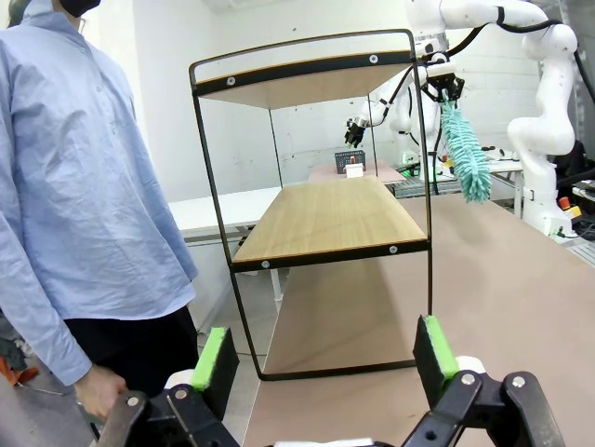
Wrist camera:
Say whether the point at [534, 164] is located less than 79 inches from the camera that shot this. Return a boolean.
true

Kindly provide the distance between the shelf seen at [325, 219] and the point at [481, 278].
12.3 inches

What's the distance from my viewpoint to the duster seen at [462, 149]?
26.8 inches

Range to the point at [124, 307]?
19.2 inches

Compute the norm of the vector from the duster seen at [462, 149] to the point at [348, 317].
18.4 inches

